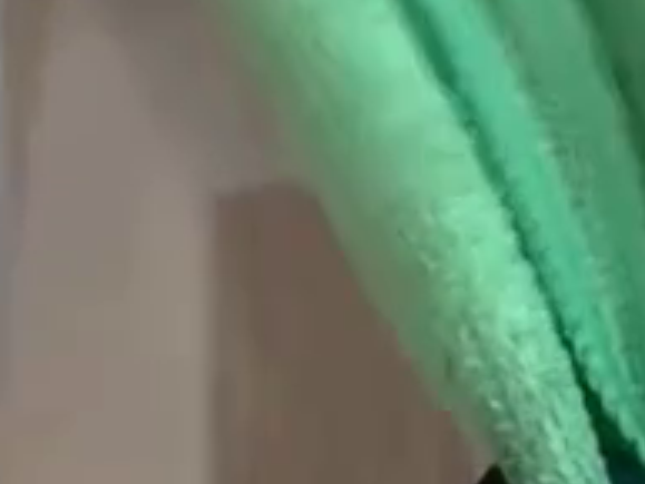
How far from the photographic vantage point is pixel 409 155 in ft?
0.368

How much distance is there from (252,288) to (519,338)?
2.23 inches

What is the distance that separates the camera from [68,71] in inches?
6.91

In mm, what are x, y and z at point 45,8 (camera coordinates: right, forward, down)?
(-43, 181, -36)

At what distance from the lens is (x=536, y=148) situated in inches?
4.54

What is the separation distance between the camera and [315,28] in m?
0.123

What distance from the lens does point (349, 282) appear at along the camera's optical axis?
0.139 meters

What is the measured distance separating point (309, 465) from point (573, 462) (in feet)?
0.179

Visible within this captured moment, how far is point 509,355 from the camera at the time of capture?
0.098 meters

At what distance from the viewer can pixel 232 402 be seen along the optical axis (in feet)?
0.486

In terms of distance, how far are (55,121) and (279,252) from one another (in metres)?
0.050

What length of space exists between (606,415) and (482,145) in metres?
0.033

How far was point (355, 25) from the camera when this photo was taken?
4.80 inches

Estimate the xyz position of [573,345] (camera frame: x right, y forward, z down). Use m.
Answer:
(0.024, 0.102, 0.010)

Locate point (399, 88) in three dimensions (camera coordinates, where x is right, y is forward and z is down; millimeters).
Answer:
(9, 117, -16)

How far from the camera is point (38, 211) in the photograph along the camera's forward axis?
0.175 metres
